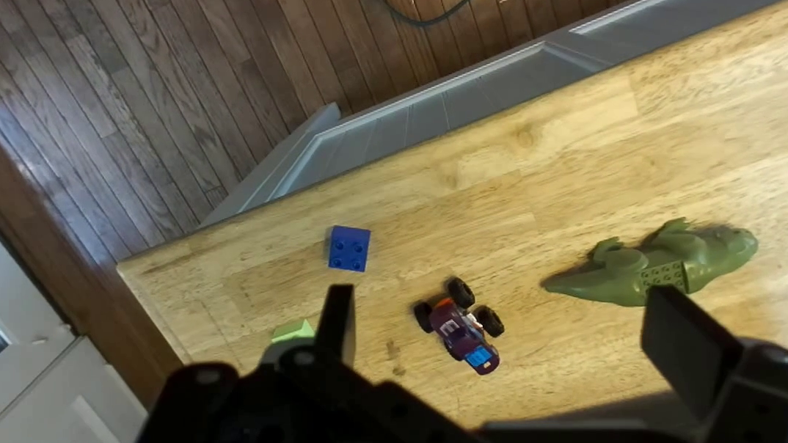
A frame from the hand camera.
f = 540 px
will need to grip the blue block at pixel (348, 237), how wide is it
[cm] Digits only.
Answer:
3.1
